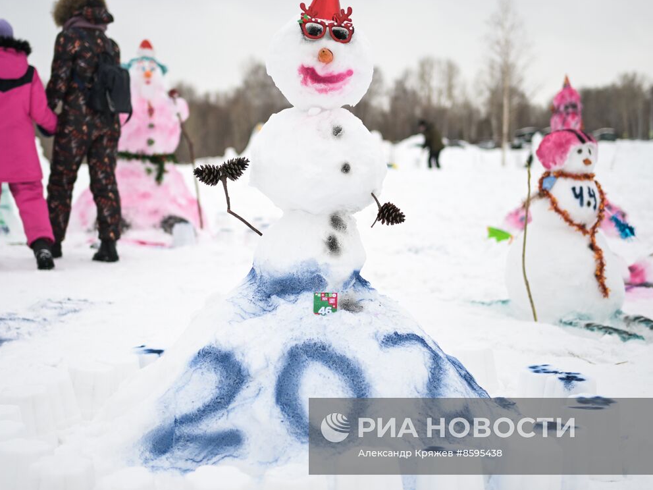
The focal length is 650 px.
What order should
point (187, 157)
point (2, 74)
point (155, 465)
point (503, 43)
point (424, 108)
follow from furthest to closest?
point (424, 108)
point (187, 157)
point (503, 43)
point (2, 74)
point (155, 465)

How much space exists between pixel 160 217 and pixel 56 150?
6.60 ft

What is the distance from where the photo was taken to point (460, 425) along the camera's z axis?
2.41 metres

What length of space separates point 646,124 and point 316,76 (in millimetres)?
58065

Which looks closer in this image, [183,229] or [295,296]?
[295,296]

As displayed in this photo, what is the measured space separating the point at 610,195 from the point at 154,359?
9867 millimetres

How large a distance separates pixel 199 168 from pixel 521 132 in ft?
111

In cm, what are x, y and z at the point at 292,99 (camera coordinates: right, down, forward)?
(-14, -62, 274)

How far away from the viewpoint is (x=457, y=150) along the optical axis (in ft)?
87.5

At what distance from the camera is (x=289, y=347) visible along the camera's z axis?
2.39 meters

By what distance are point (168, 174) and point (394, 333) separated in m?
5.87

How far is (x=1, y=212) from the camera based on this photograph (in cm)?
752

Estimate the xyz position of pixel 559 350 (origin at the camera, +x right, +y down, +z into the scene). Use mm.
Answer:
(1440, 650, 4050)

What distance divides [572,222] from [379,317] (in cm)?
273

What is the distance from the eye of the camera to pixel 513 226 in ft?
17.8

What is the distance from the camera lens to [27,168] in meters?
5.25

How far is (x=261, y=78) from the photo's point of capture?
30685 millimetres

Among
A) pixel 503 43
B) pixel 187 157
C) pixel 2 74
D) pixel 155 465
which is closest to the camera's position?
pixel 155 465

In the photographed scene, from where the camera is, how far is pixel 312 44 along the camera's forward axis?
2645 millimetres

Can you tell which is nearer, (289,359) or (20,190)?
(289,359)

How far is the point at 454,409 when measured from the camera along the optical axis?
2.42 m

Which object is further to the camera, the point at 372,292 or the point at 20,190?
the point at 20,190

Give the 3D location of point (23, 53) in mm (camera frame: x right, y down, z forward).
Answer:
(-2535, -1605, 5314)
